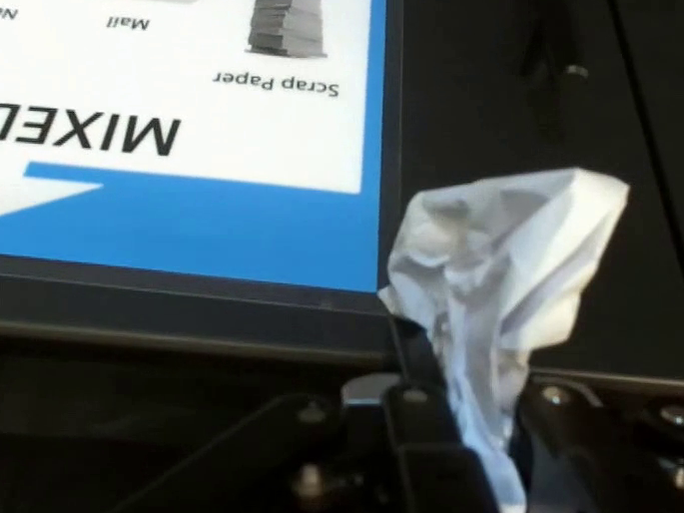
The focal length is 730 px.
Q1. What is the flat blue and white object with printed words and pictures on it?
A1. It is a recycling sign or label for mixed paper.

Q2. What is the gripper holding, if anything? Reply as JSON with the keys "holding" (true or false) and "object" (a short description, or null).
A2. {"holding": true, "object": "crumpled piece of white paper or tissue"}

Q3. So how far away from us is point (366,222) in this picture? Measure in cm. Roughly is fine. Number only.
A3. 23

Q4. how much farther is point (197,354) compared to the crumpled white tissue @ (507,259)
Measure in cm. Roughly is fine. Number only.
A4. 6

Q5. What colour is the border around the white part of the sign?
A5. Blue

